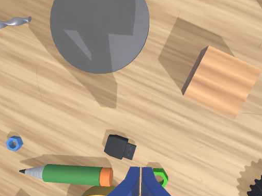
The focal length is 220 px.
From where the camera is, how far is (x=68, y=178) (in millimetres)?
210

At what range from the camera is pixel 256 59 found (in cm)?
18.4

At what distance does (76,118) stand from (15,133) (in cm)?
6.9

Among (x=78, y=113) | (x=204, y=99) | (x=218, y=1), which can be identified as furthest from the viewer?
(x=78, y=113)

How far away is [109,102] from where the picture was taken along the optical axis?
0.693ft

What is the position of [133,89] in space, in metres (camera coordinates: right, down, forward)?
(0.002, -0.007, 0.206)

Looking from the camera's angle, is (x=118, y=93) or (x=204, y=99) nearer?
(x=204, y=99)

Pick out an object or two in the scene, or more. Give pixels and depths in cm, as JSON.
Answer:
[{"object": "coaster", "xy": [99, 21], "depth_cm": 19.9}, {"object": "plug", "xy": [119, 147], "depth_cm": 20.7}, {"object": "marker", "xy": [72, 174], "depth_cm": 21.0}, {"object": "nut", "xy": [161, 174], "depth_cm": 20.2}, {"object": "cube", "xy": [220, 81], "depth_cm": 15.4}]

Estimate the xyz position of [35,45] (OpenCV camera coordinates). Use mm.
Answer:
(-91, -50, 217)

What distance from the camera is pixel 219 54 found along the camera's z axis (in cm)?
15.2

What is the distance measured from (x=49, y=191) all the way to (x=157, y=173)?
0.12 m

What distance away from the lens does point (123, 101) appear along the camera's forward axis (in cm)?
20.9

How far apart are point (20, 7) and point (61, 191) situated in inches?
7.27

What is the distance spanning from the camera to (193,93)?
15.8 centimetres

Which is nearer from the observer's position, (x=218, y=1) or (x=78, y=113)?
(x=218, y=1)

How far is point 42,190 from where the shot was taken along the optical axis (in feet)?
0.77

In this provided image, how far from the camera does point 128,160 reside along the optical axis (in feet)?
0.71

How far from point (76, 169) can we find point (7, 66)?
0.12 metres
